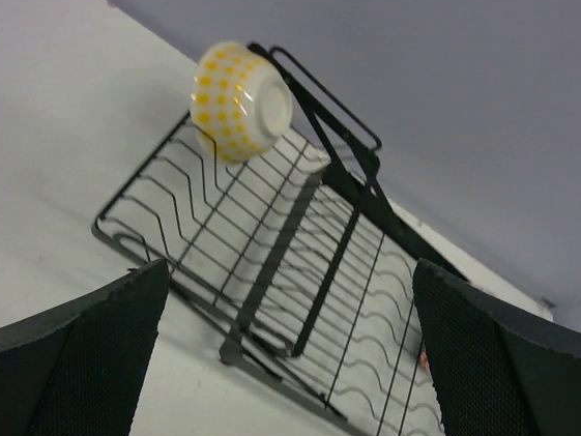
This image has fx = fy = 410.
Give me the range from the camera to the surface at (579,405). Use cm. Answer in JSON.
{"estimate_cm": 5.9}
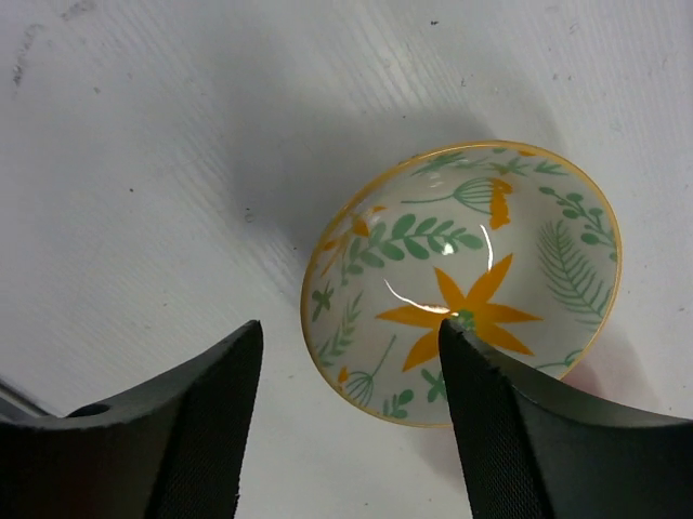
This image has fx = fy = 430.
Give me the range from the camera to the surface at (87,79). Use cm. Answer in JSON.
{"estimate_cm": 15.3}
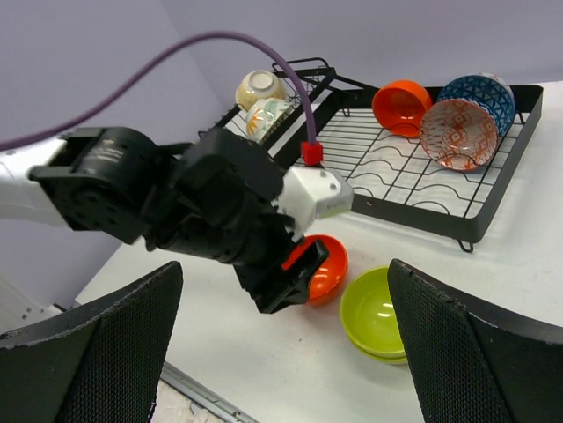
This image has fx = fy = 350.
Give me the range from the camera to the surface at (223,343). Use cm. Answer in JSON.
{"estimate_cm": 53.4}
